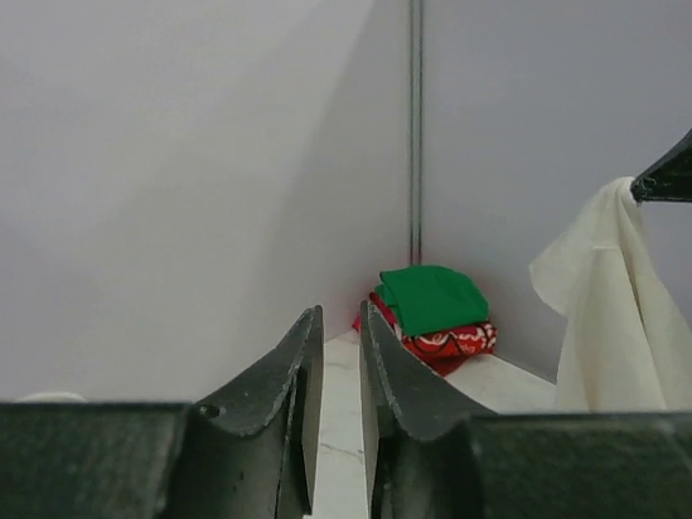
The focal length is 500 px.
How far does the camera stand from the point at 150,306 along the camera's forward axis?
34.39 inches

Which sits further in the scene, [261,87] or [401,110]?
[401,110]

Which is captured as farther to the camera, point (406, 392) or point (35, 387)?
point (35, 387)

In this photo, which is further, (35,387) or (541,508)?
(35,387)

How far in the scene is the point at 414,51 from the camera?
1.094 m

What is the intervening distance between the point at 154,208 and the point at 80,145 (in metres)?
0.150

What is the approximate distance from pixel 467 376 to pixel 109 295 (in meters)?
0.698

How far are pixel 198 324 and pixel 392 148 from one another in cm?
58.1

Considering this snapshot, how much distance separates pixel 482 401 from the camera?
95.4cm

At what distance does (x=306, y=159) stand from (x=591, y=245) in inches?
25.32

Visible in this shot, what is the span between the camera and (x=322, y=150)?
1.019m

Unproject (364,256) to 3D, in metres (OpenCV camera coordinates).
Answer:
(0.045, -0.008, 1.181)

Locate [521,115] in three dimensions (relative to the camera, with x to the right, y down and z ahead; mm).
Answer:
(342, -282, 956)

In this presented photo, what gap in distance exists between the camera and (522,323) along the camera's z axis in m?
1.085

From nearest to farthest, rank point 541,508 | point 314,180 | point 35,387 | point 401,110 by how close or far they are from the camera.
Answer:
point 541,508 → point 35,387 → point 314,180 → point 401,110

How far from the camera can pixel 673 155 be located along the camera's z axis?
0.428 meters

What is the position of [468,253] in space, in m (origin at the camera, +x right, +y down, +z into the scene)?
(0.286, -0.014, 1.157)

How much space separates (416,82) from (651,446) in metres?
1.174

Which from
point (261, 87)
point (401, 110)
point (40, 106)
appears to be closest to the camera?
point (40, 106)

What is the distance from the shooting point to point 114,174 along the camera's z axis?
0.775 meters

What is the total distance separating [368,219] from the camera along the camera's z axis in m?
1.156

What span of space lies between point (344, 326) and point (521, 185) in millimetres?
518

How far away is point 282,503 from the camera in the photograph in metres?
0.062
